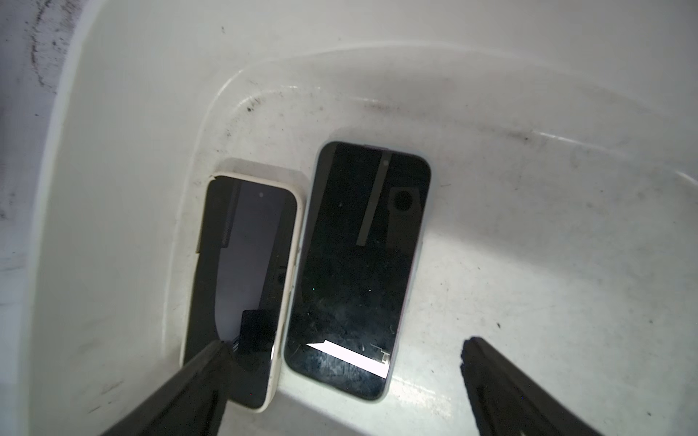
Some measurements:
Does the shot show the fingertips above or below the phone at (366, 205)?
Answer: below
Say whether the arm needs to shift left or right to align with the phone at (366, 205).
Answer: right
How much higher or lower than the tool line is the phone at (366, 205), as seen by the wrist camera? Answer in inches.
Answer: 0.8 up
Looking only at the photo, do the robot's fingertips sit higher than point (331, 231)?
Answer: no
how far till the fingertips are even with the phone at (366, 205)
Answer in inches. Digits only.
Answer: 3.2
